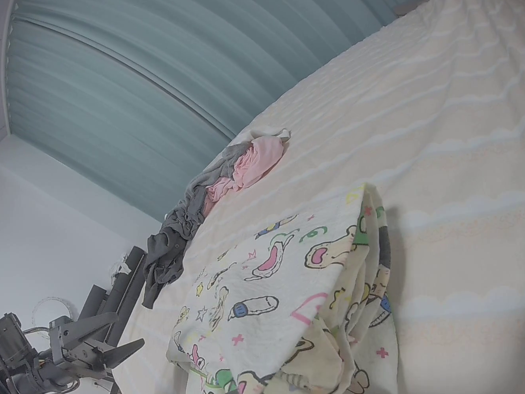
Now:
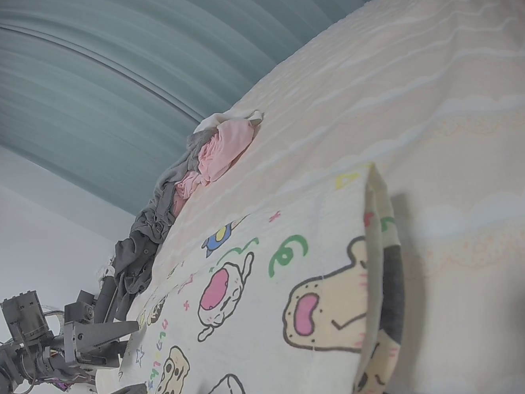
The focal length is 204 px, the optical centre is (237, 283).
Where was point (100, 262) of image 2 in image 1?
[114, 260]
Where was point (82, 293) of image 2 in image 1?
[95, 288]
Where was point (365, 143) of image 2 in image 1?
[374, 170]
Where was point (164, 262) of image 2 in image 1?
[199, 255]
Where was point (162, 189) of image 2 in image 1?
[193, 192]
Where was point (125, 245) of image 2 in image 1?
[157, 239]
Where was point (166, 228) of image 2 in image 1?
[195, 226]
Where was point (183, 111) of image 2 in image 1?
[205, 119]
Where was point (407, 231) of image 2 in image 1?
[395, 225]
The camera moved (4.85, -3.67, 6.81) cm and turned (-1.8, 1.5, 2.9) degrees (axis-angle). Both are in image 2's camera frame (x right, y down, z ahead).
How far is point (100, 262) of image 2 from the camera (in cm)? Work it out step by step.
In image 1: (114, 260)
Lens distortion: too large to triangulate
Depth ~ 215.8 cm
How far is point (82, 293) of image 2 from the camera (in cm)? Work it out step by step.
In image 1: (95, 288)
Lens distortion: too large to triangulate
Depth ~ 191.4 cm
